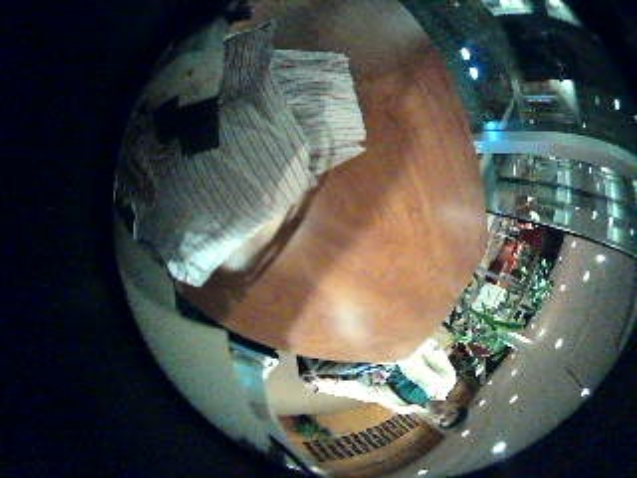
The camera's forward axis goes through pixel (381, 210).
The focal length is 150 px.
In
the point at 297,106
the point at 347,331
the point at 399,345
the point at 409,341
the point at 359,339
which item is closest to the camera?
the point at 297,106

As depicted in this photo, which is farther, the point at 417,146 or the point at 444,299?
the point at 444,299

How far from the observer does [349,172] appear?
0.590 ft

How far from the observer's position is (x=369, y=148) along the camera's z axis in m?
0.187

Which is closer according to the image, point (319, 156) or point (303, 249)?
point (319, 156)

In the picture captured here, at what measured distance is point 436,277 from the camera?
0.360m

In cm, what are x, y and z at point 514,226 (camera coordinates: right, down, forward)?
(380.7, 45.0, 339.6)

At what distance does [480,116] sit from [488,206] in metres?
0.734

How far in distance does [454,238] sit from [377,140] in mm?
314

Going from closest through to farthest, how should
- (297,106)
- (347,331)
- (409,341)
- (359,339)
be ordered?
1. (297,106)
2. (347,331)
3. (359,339)
4. (409,341)

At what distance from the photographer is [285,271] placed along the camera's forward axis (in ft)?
0.510

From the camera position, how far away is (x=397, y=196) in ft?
0.753

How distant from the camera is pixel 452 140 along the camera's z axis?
28.6cm

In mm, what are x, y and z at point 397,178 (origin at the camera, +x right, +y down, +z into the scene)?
(22, -49, 222)

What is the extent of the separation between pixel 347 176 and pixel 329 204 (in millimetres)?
41

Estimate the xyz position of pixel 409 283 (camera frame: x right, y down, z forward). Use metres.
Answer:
(0.056, 0.155, 0.295)

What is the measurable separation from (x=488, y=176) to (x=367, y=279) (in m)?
1.532

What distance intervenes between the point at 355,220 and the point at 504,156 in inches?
81.71

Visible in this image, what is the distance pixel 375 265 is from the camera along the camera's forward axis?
23.3 centimetres

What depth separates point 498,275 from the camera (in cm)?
147.7

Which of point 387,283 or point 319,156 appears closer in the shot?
point 319,156

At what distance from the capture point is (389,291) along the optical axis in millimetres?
266

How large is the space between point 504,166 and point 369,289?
6.759ft
